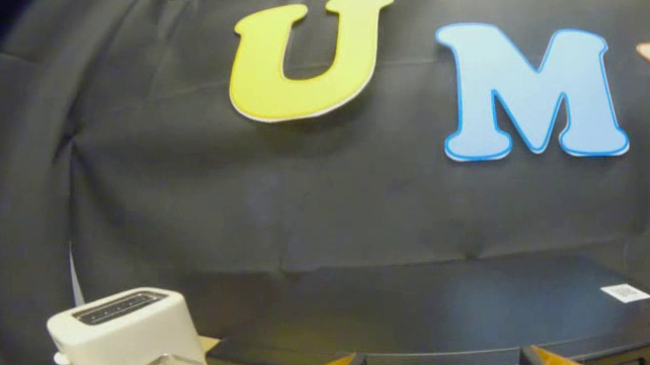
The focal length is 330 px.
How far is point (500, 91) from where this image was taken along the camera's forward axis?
498mm

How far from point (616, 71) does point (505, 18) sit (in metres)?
0.272

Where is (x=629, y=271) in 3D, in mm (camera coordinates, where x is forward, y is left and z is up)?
(371, -539, -183)

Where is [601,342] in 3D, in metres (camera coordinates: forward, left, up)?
(0.114, -0.152, -0.108)

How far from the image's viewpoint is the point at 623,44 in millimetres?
432

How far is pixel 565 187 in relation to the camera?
445mm

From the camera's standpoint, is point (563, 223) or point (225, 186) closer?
point (563, 223)

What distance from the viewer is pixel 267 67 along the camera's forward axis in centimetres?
62.1

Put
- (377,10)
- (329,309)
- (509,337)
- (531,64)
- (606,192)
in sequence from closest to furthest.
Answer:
(509,337) → (329,309) → (606,192) → (531,64) → (377,10)

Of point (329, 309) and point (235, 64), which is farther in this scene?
point (235, 64)

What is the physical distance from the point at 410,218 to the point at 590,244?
0.335 meters

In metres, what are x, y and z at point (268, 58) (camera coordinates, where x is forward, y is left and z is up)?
(0.627, 0.134, 0.288)

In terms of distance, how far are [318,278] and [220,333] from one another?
1.301 ft

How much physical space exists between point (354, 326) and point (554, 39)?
26.72 inches

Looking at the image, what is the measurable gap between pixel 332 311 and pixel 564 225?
443 millimetres

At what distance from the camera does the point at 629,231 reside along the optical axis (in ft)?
1.269

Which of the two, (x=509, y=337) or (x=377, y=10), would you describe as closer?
(x=509, y=337)

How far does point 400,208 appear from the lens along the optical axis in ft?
1.725

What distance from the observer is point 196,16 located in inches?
29.04

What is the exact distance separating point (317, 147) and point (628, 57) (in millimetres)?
710

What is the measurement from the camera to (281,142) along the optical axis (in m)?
0.587

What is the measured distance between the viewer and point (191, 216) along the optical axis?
0.621 m

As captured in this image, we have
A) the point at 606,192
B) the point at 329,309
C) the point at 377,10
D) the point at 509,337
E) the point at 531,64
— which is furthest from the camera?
the point at 377,10
